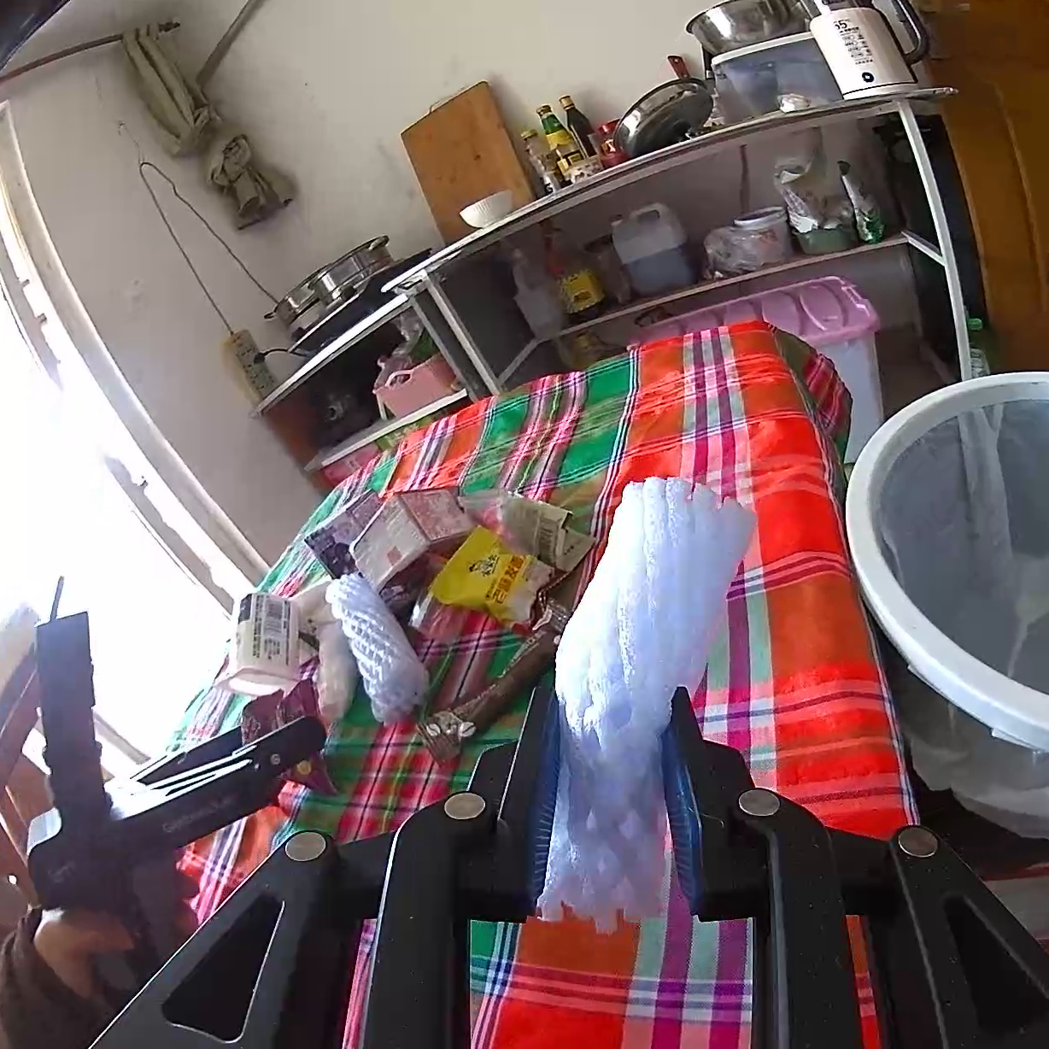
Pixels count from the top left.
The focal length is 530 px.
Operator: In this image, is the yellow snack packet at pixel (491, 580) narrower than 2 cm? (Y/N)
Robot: N
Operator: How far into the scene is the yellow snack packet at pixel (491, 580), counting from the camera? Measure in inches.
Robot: The depth is 10.0 in.
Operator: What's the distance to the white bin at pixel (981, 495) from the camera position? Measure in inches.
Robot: 10.5 in.
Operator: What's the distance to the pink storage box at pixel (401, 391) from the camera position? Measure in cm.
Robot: Close to 112.4 cm.
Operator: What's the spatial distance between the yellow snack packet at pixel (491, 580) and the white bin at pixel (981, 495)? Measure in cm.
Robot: Just about 29.6 cm.
